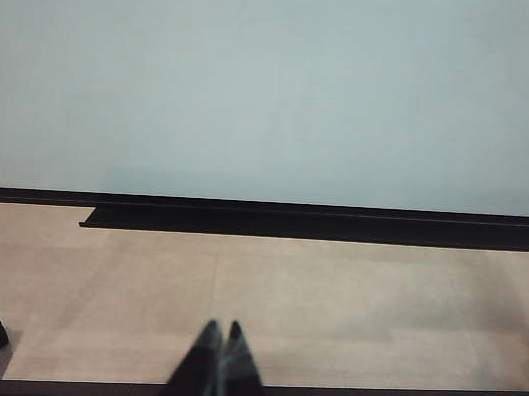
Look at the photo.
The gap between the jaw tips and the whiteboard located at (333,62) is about 0.441 m.
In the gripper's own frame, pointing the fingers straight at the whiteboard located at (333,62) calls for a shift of 0.080 m right and 0.070 m down.
